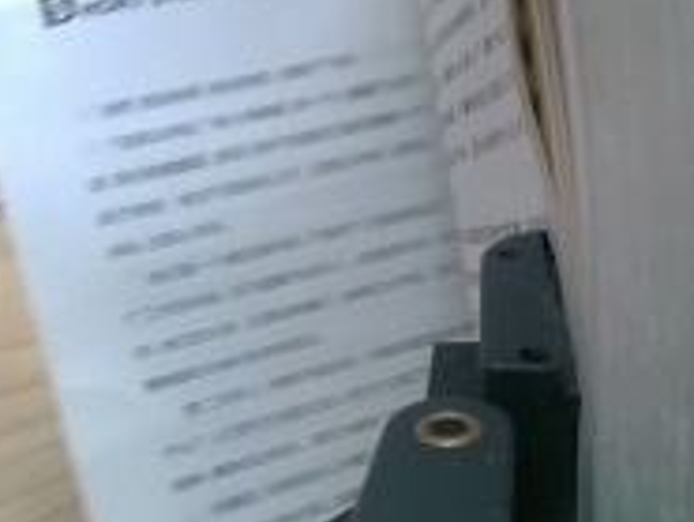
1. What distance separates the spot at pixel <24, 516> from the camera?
20.5 cm from the camera.
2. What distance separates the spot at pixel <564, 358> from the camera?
7.6 cm from the camera.
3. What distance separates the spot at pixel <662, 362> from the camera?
6.3 cm from the camera.
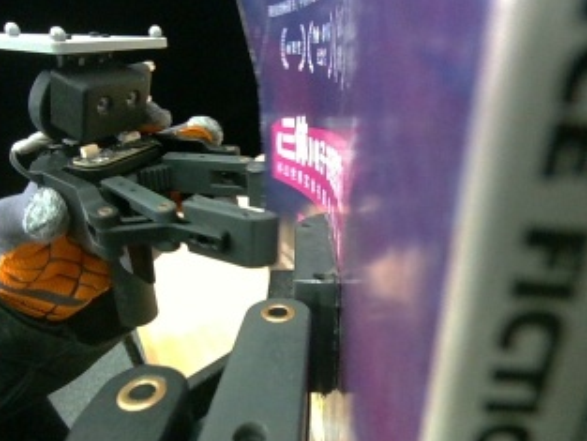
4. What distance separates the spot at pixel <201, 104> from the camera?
140.2 cm from the camera.
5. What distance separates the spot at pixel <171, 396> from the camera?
6.4 cm from the camera.
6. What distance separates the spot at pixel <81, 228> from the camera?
19.0 cm from the camera.
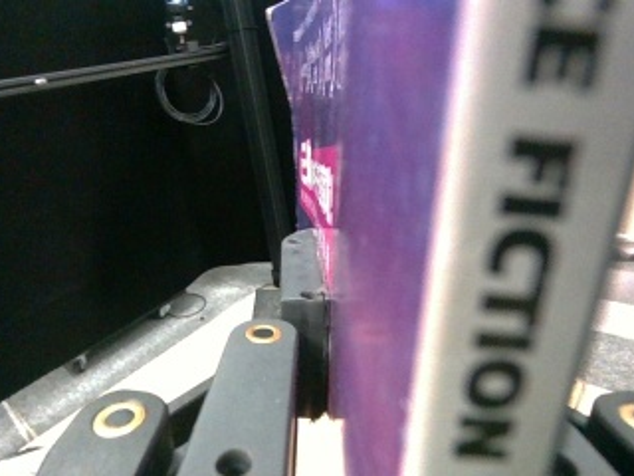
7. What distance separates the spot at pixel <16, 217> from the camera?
119.4 cm from the camera.
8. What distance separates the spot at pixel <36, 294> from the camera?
129.1 cm from the camera.
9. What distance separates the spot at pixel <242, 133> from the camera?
168.4 cm from the camera.
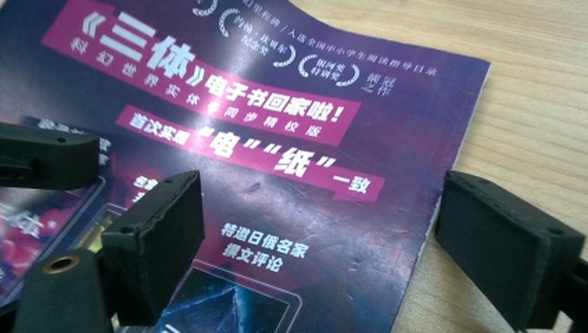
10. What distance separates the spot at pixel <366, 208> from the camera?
10.1 cm from the camera.
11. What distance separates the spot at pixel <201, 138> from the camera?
12.8 cm from the camera.
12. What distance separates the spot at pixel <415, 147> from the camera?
10.9 cm from the camera.
